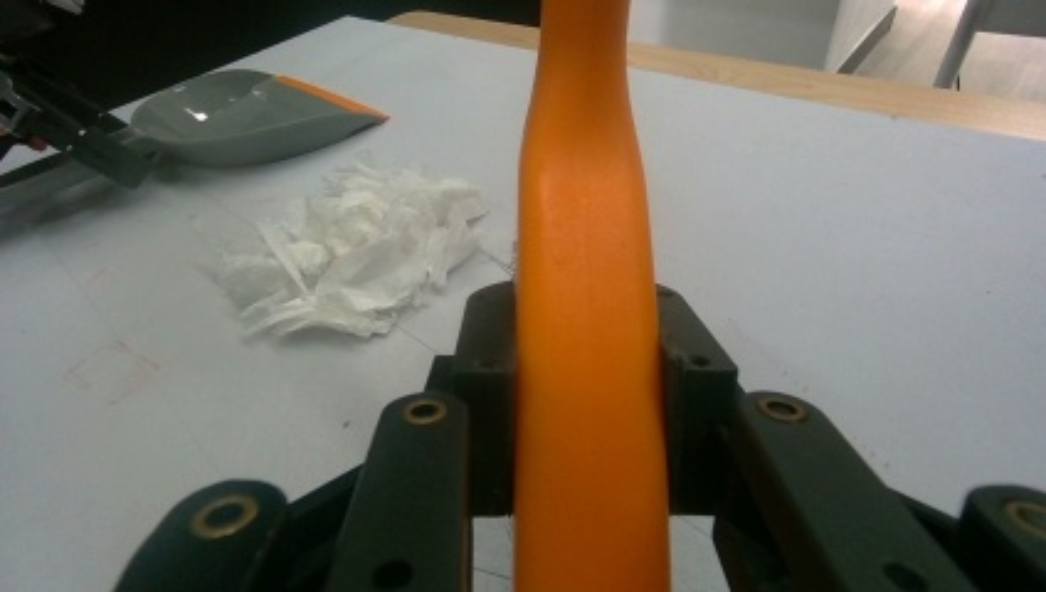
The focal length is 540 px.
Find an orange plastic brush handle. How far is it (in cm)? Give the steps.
Position in the image: (590, 413)
Edge pixels: (519, 295), (654, 295)
Size in the image = 654 - 519 = 135 px
Physical size ≈ 2.1 cm
Distance from the camera = focal length × physical size / size in the image = 540 × 2.1 / 135 = 8.4 cm
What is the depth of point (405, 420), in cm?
7.0
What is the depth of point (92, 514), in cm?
19.8
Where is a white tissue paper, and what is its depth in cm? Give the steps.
Position in the image: (351, 265)
Edge pixels: (247, 328), (464, 183)
Size in the image = √((464 - 247)² + (328 - 183)²) = 261 px
Physical size ≈ 13.2 cm
Distance from the camera = focal length × physical size / size in the image = 540 × 13.2 / 261 = 27.3 cm
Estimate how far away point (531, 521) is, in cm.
7.4
